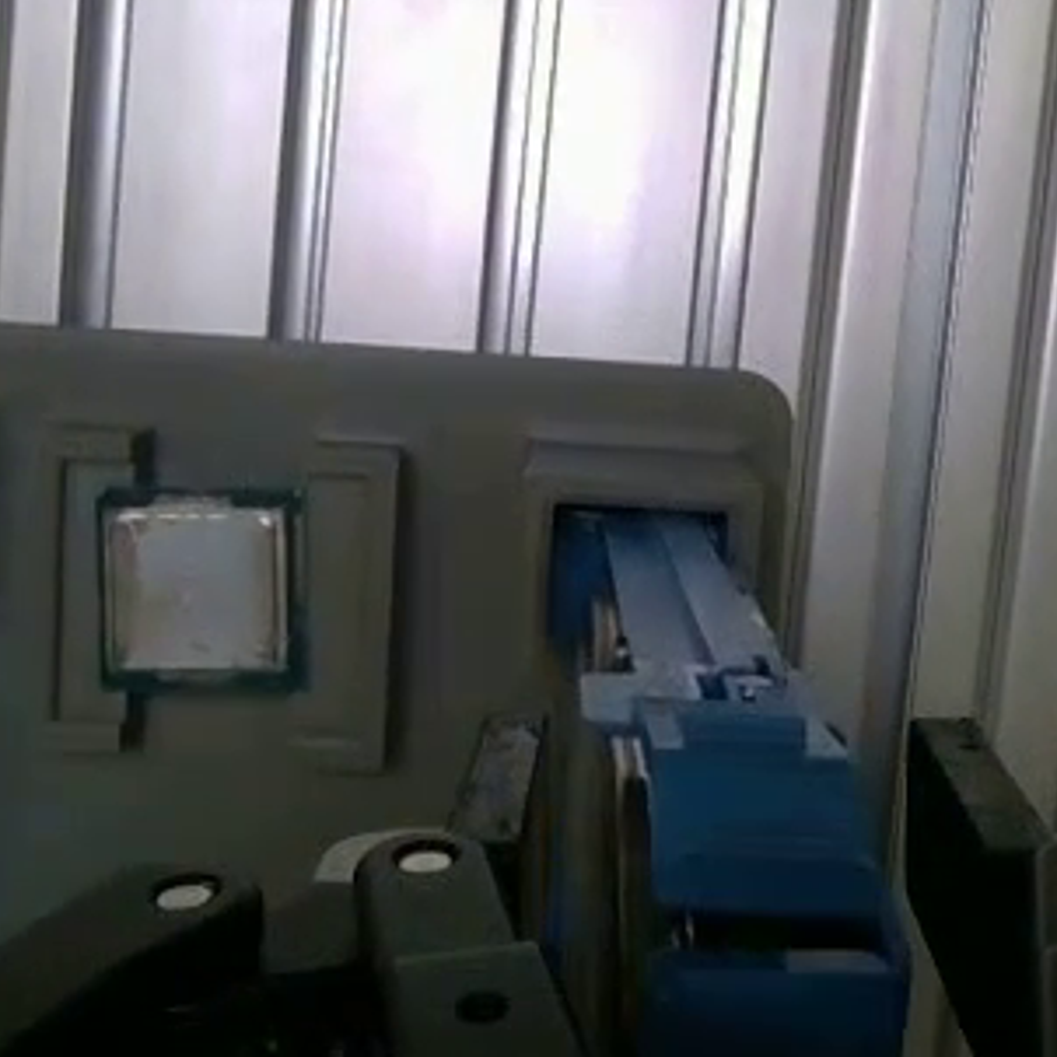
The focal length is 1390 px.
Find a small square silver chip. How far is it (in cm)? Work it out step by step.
Location: (197, 586)
Edges: (99, 593), (295, 585)
Size in the image = sqrt((295 - 99)^2 + (593 - 585)^2) = 196 px
Actual size: about 3.5 cm
Depth = focal length * actual size / size in the image = 1390 * 3.5 / 196 = 24.8 cm
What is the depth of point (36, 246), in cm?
25.5
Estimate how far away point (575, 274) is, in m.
0.257
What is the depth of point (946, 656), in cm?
26.4
